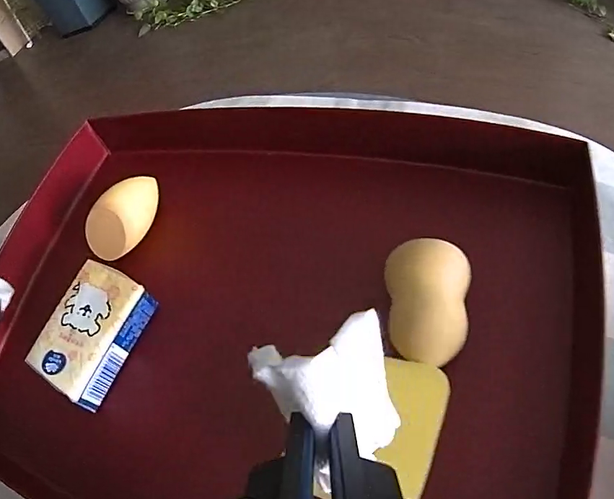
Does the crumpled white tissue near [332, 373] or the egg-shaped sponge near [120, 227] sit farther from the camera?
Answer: egg-shaped sponge
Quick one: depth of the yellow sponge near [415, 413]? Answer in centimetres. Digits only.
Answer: 16.3
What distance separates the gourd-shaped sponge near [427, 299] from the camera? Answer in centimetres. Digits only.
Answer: 18.0
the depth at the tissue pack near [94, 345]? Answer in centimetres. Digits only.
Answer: 21.3
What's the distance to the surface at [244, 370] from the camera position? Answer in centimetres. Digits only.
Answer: 21.5
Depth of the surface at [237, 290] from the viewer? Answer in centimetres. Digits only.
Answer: 24.2
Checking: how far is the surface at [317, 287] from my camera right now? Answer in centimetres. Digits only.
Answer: 23.3
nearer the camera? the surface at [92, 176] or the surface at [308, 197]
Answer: surface at [308, 197]
